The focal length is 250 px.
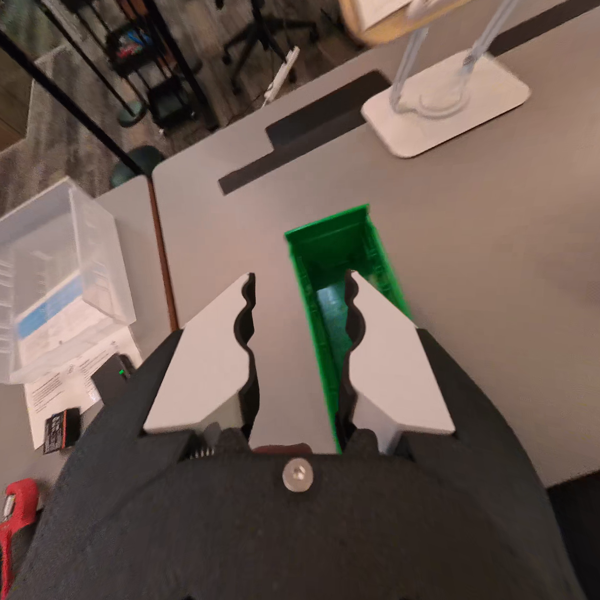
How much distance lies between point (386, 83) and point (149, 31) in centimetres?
166.0

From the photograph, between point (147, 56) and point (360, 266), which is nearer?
point (360, 266)

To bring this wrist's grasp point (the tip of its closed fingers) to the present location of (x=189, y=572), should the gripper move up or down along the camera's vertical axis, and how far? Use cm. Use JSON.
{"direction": "down", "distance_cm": 5.7}

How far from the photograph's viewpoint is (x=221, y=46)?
1.936m

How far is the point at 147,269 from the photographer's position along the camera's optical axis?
47.9cm

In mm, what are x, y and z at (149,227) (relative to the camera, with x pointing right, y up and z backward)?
(-306, 148, -513)

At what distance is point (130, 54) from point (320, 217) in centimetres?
176.2

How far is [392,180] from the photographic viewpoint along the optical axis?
1.366 feet

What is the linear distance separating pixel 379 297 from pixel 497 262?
327mm

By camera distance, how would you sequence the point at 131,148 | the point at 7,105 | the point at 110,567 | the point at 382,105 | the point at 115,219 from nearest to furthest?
the point at 110,567 → the point at 382,105 → the point at 115,219 → the point at 131,148 → the point at 7,105

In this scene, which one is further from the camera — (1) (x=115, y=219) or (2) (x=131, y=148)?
(2) (x=131, y=148)

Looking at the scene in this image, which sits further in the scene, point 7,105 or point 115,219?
point 7,105

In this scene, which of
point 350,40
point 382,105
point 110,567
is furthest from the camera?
point 350,40

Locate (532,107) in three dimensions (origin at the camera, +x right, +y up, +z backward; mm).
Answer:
(367, 304, -397)

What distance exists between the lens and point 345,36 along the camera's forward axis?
162.4cm

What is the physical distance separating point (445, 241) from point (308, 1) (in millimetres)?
2574

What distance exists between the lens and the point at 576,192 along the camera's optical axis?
13.42 inches

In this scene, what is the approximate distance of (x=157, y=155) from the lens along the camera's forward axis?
1.573m

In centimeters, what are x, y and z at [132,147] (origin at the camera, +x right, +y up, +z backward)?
(-119.0, 108.8, -179.1)

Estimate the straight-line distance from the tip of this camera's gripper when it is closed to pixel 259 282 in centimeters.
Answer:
27.3

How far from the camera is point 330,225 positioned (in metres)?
0.308

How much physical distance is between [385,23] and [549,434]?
491mm

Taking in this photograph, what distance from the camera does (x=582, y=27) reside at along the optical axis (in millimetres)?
420

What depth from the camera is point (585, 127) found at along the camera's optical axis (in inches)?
14.41

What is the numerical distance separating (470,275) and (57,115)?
3.369 m

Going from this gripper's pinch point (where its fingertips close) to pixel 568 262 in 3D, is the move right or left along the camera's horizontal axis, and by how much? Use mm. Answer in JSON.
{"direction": "right", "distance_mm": 338}

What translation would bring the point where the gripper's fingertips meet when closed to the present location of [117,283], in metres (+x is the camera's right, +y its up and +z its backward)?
(-0.321, 0.013, -0.292)
